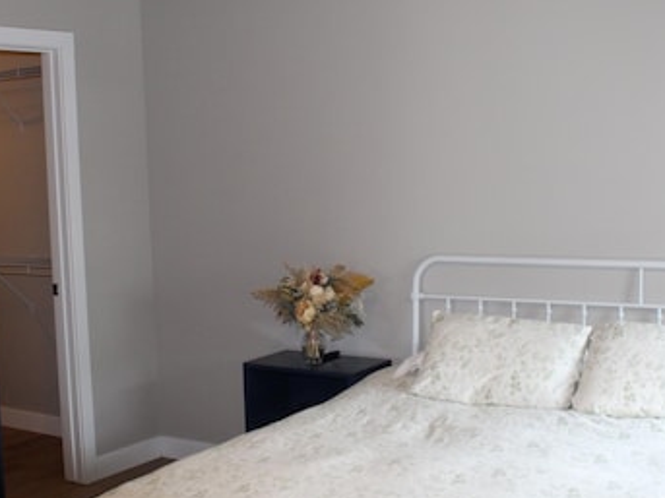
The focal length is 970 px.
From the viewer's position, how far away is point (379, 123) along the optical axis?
4060 millimetres

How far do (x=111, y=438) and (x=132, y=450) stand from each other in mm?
144

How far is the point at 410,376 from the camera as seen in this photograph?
11.9 ft

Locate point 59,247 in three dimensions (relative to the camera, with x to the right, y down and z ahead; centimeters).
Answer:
(-125, -1, 439)

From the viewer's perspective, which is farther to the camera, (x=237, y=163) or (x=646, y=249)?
(x=237, y=163)

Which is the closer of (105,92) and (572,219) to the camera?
(572,219)

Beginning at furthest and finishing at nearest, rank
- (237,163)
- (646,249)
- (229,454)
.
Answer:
(237,163), (646,249), (229,454)

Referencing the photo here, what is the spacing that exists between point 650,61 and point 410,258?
1.21 metres

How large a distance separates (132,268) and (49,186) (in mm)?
574

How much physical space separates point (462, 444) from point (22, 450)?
9.64 ft

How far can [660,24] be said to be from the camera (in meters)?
3.44

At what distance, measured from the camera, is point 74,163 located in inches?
172

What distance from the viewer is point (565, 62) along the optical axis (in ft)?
11.9

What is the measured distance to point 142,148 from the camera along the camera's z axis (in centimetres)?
470

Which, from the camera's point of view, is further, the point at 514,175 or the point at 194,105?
the point at 194,105

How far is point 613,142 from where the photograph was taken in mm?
3553

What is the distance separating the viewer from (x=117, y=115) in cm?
457

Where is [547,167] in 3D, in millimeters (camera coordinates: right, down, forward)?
(810, -308, 3690)

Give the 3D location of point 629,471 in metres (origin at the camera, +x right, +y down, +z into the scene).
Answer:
(0.77, 0.58, 2.58)

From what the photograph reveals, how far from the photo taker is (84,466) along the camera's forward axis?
447cm

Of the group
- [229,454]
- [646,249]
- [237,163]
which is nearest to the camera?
[229,454]

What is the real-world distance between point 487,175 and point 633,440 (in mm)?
1317

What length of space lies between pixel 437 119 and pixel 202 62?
1.23 metres
